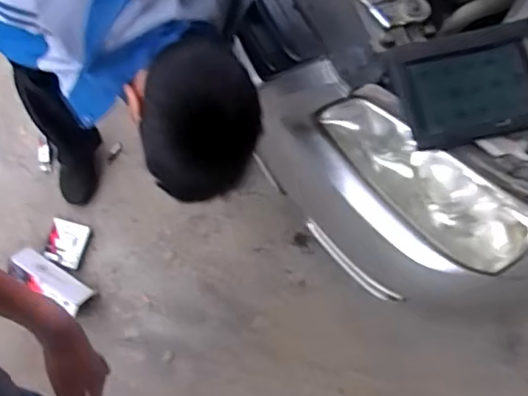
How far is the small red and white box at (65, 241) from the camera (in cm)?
156.0
